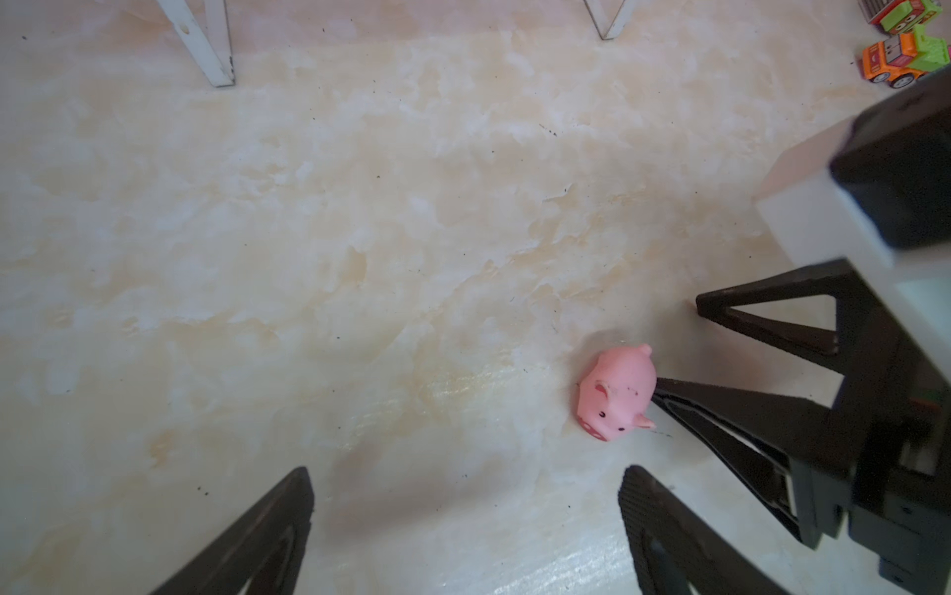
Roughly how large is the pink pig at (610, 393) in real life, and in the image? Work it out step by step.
Real span ≈ 3.6 cm
Edge pixels: (579, 397), (653, 389)
Span in pixels = √((653 − 579)² + (397 − 389)²) = 74 px
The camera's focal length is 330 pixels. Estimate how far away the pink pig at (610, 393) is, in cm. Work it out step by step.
Depth = focal length × real span ÷ span in pixels = 330 × 3.6 ÷ 74 = 16.1 cm
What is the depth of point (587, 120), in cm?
24.3
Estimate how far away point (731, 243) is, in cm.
23.1
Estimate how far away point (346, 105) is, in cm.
21.7
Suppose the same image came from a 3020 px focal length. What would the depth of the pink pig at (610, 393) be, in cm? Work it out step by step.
Depth = focal length × real span ÷ span in pixels = 3020 × 3.6 ÷ 74 = 146.9 cm
